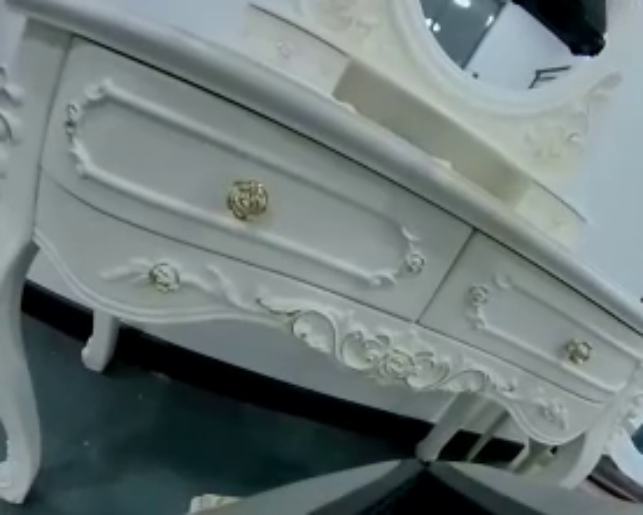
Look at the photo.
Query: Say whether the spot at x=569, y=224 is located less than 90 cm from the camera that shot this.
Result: Yes
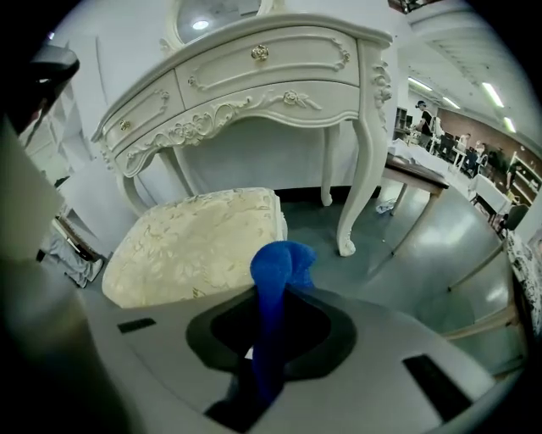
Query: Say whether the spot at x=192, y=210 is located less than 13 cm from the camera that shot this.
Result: No
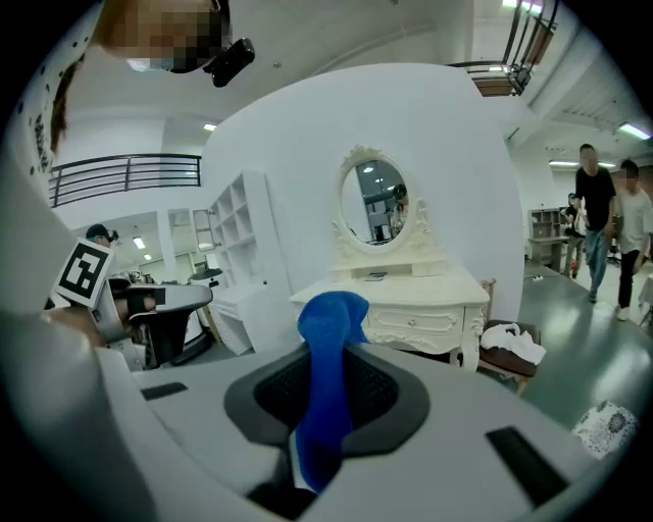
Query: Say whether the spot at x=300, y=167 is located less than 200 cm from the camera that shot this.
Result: Yes
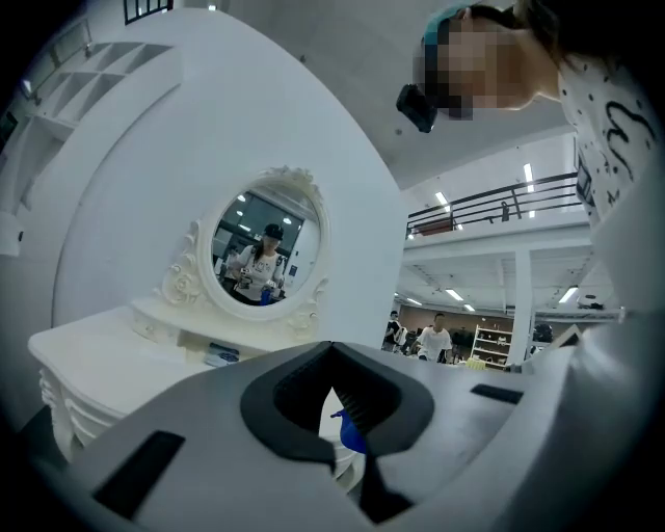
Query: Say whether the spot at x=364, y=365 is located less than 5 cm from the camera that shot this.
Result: No
